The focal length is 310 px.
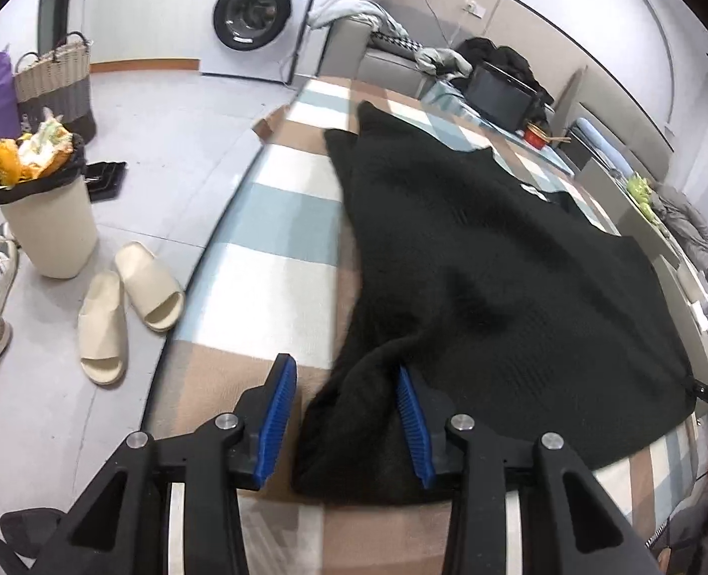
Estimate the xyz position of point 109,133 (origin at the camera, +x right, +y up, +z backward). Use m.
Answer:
(-1.252, 0.802, -1.079)

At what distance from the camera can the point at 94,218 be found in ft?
2.560

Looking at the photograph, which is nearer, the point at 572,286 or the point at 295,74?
the point at 572,286

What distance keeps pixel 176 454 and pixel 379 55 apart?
2.071 meters

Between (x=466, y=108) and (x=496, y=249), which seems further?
(x=466, y=108)

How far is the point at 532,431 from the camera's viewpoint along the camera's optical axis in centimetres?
14.9

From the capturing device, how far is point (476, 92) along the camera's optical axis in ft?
3.629

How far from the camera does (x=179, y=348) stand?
139 mm

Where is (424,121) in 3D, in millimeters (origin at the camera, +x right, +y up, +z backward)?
(119, 274, -454)

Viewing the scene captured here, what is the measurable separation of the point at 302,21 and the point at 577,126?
3.060 meters

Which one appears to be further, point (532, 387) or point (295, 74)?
point (295, 74)

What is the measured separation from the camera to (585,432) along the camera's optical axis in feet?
0.509

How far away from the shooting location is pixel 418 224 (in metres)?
0.207

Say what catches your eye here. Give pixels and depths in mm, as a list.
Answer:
- checked table (275, 248): 197 mm
- slippers (106, 323): 563 mm

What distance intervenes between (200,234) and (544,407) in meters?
0.962

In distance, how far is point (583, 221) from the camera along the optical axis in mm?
403

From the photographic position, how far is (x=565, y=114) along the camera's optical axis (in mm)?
2580

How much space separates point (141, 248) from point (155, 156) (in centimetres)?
61.5
